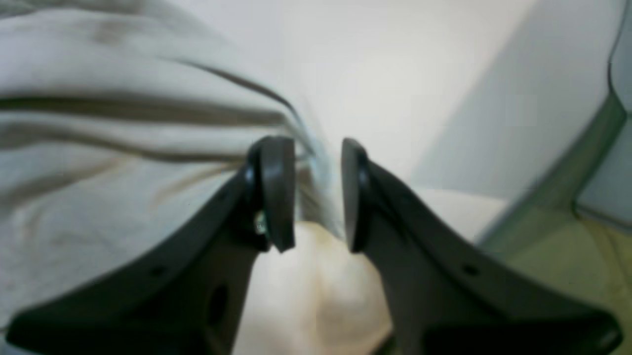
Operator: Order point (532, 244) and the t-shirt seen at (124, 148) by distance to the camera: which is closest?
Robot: t-shirt seen at (124, 148)
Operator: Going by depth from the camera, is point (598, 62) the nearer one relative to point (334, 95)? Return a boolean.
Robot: False
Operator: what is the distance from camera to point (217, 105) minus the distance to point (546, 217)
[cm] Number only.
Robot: -9.1
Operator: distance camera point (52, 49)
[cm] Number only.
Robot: 13.0
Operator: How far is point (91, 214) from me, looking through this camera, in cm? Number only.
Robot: 14.4
